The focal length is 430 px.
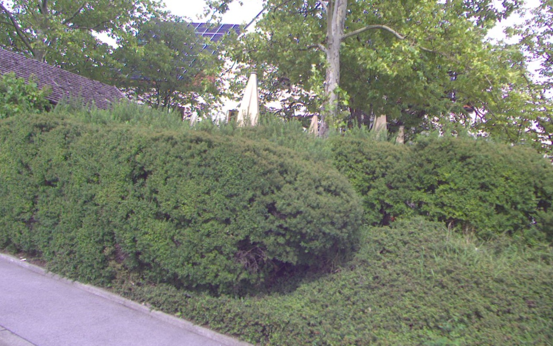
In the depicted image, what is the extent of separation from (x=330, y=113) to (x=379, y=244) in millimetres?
5276

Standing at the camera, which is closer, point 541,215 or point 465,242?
point 465,242

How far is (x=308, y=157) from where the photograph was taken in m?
4.05

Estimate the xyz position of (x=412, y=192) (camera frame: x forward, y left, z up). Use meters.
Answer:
(4.87, -1.58, -0.21)

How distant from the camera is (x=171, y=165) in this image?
4.08 metres

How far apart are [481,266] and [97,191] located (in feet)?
12.6

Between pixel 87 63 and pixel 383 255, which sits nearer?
pixel 383 255

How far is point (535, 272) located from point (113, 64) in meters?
17.1

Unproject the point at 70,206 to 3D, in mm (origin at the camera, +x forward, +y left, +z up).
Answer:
(4907, 2273, -368)

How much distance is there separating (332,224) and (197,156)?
1.36 metres

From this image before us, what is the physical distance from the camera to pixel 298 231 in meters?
3.53

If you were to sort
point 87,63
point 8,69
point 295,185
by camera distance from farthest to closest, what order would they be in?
point 87,63
point 8,69
point 295,185

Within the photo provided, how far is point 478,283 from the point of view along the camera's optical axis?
342 centimetres

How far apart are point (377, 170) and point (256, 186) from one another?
2275mm

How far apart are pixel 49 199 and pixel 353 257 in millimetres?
3581

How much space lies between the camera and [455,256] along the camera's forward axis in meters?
3.75

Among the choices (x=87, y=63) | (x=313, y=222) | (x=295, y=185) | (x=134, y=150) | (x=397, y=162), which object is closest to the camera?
(x=313, y=222)

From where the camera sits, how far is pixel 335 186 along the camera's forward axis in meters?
3.84

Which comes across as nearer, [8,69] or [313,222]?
[313,222]

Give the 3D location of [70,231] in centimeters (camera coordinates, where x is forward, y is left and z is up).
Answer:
(495, 229, -64)

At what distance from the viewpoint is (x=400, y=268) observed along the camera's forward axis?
3.75 m

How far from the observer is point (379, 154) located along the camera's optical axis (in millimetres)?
5324

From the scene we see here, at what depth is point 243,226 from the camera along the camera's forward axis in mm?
3574
